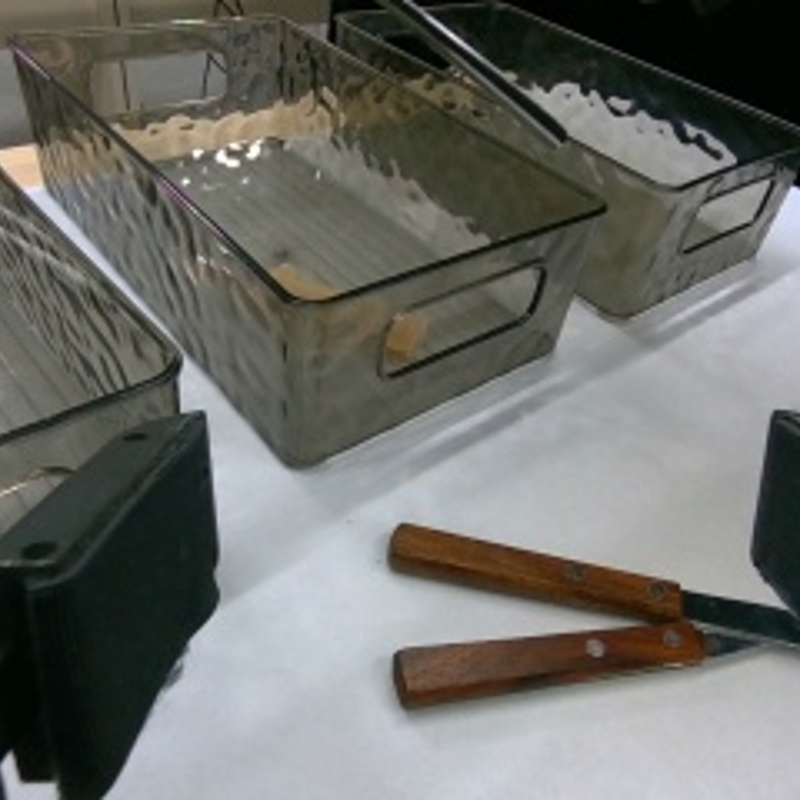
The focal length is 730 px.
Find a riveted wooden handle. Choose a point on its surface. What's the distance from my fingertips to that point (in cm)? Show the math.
Where the fingertips would meet: pixel (490, 449), depth ≈ 11.4 cm
Riveted wooden handle: pixel (431, 555), depth ≈ 23.9 cm
Ahead = object depth - fingertip depth = 23.9 - 11.4 = 12.5 cm
Right of the fingertips ≈ -0.9 cm
Down from the fingertips ≈ 4.3 cm
Straight-line distance = sqrt(ahead^2 + right^2 + down^2) = sqrt(12.5^2 + (-0.9)^2 + 4.3^2) = 13.2 cm
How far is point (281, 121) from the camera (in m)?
0.47
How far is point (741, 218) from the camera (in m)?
0.40
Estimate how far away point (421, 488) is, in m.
0.27
